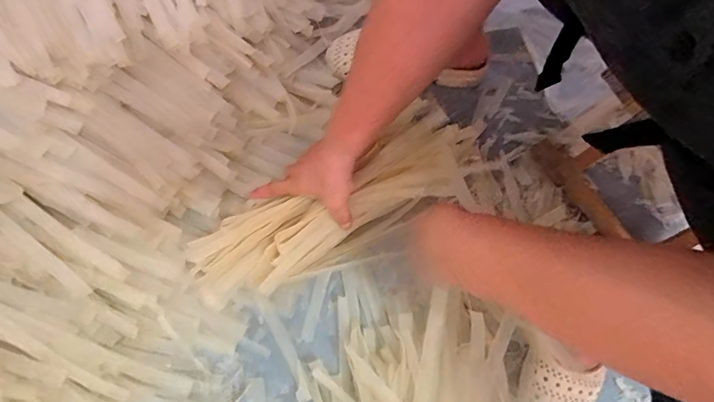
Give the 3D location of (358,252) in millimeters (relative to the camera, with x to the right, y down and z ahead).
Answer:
(2, 69, 547)

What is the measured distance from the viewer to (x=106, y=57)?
1.737 ft

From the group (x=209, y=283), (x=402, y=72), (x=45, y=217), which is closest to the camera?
(x=402, y=72)

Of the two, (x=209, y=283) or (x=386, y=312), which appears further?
(x=386, y=312)

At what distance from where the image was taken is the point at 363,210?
535mm

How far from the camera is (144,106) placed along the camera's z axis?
55.3 cm

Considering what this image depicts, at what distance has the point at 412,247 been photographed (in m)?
0.390

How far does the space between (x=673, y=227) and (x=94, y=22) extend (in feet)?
2.720

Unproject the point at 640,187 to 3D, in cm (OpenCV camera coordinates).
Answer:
(41.6, -1.9, 59.9)

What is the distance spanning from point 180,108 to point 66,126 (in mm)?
138

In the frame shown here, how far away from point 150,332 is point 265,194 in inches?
9.36

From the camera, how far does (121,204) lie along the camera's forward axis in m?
0.532

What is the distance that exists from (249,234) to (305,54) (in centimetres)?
31.0

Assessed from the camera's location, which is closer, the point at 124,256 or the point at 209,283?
the point at 209,283

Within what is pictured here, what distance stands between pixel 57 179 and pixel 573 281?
1.910 ft

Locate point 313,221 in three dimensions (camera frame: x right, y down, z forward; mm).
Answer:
(-54, 26, 503)

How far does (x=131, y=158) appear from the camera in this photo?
1.766 feet

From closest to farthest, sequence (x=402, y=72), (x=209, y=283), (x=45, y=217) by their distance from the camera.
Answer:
(x=402, y=72), (x=209, y=283), (x=45, y=217)

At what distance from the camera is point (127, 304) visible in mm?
536

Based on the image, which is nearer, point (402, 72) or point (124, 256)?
point (402, 72)

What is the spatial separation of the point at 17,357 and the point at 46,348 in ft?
0.095

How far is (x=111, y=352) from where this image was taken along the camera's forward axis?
51.5cm

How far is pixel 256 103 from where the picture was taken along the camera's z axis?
1.942ft
